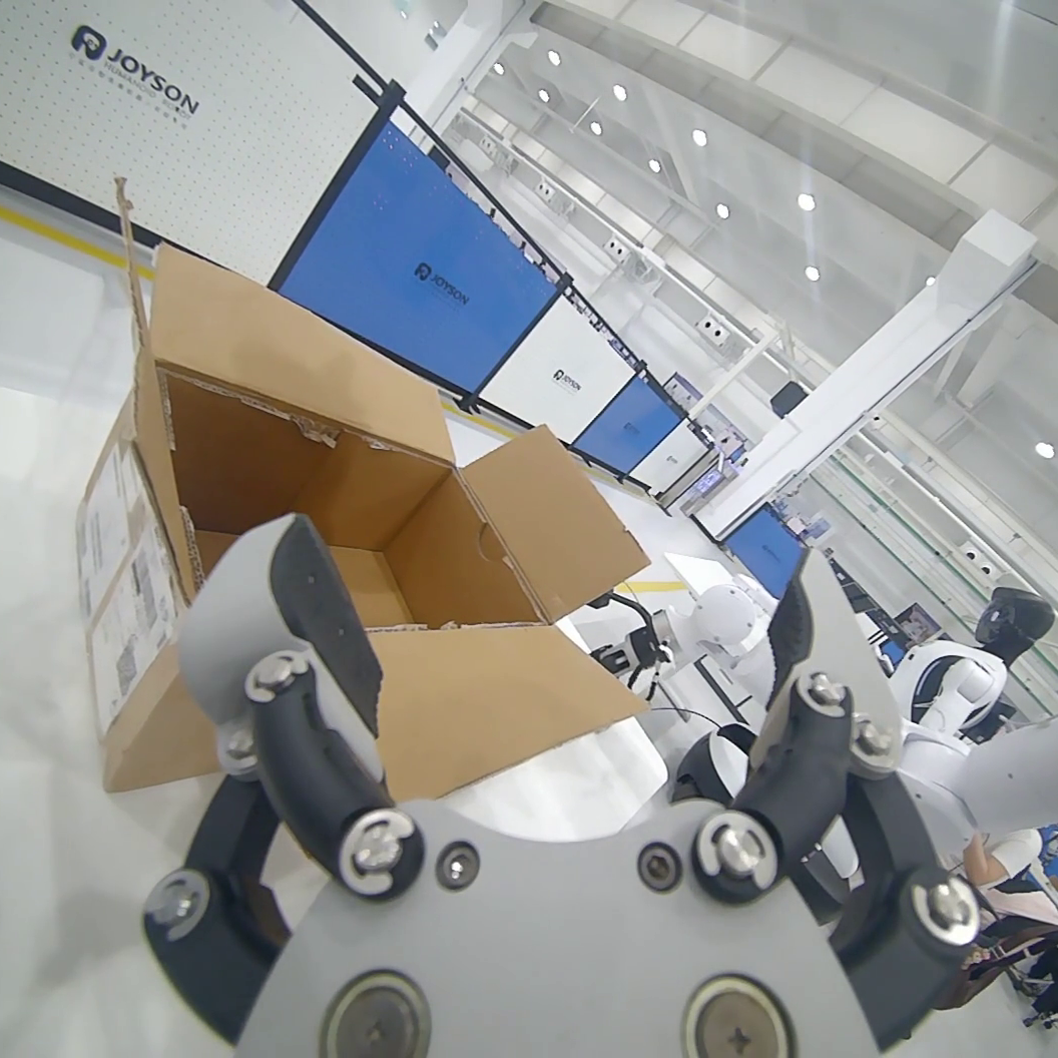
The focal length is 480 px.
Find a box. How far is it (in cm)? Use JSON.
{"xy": [255, 413], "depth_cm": 39.1}
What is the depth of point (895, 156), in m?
4.284
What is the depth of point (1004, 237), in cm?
367.8
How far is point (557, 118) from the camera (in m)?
6.890
